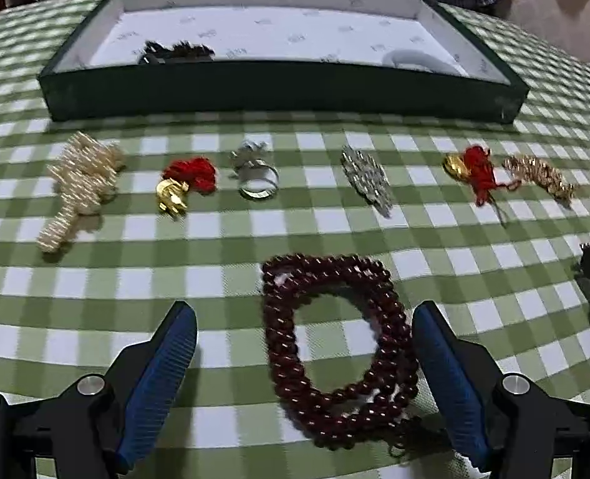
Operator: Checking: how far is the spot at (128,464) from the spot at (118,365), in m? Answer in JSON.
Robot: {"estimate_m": 0.03}
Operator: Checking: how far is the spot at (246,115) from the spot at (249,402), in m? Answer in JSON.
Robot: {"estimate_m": 0.16}
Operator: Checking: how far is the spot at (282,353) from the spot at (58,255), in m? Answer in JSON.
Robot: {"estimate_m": 0.10}
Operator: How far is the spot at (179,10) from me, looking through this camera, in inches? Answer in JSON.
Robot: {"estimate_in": 13}
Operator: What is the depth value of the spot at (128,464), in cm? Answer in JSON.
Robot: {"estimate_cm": 6}
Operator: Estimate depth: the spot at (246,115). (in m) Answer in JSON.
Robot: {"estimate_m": 0.22}
